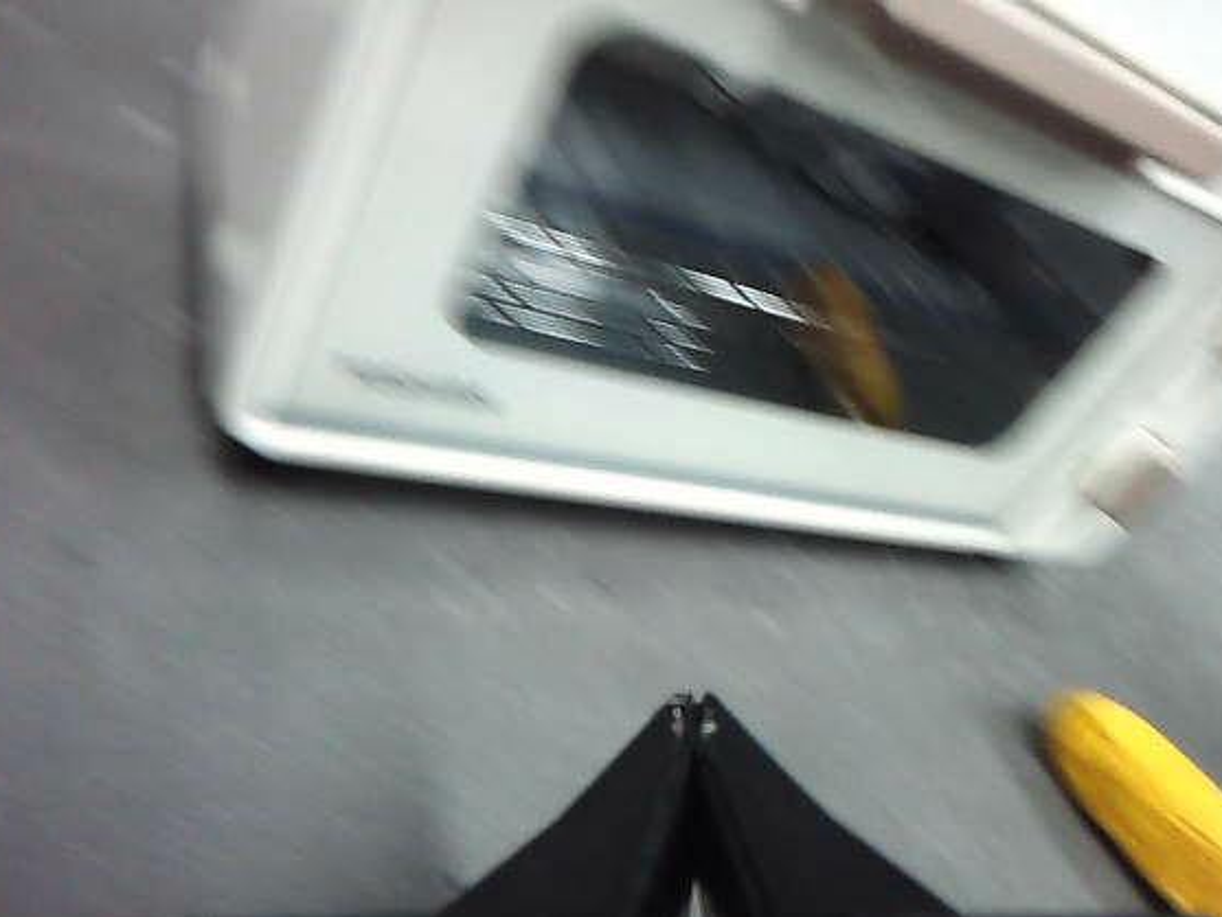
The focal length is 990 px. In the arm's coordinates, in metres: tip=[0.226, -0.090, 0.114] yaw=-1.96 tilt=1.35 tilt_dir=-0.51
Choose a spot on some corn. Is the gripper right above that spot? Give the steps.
Corn: at (1203, 834)
Where the gripper would land: below the picture
Error right in the picture ≈ 0.220 m
Error up in the picture ≈ 0.122 m
Picture right, in the arm's axes = (cos(yaw), sin(yaw)) = (cos(-1.96), sin(-1.96)) = (-0.379, -0.925)
Picture up, in the arm's axes = (-sin(yaw), cos(yaw)) = (0.925, -0.379)
Move = error right × picture right + error up × picture up = 0.220 × (-0.379, -0.925) + 0.122 × (0.925, -0.379) = (0.029, -0.250) m
New position = tip + move = (0.226, -0.090) + (0.029, -0.250) = (0.255, -0.340) m
Distance to move = √(0.029² + (-0.250)²) = 0.252 m
Lined up (within 0.02 m)? 0.252 ≥ 0.02, so no
